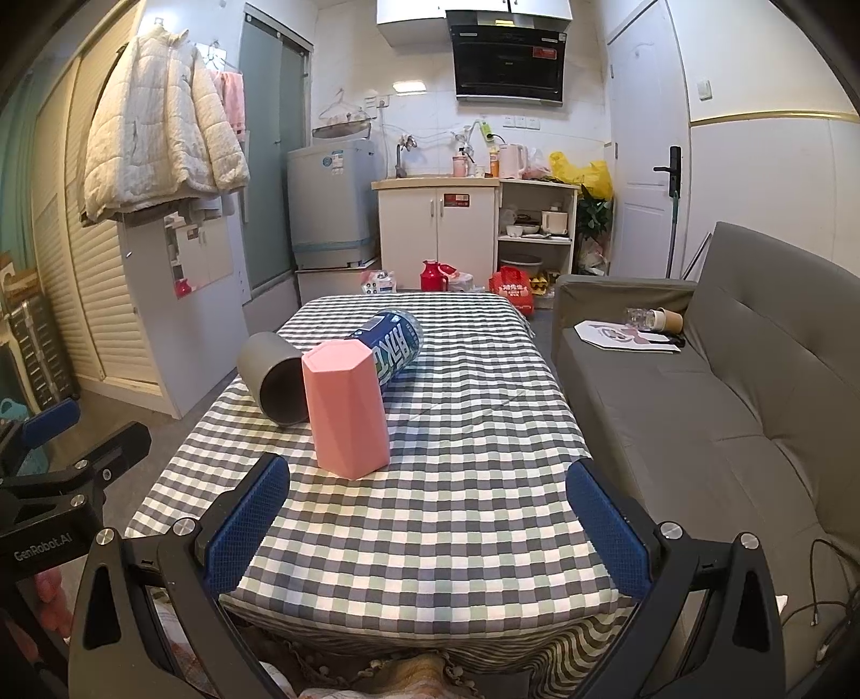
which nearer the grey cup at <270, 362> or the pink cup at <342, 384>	pink cup
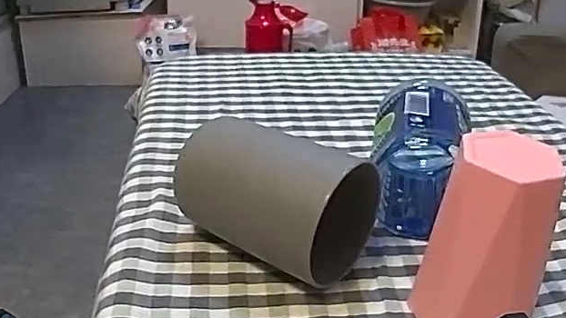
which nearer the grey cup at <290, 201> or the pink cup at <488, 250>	pink cup
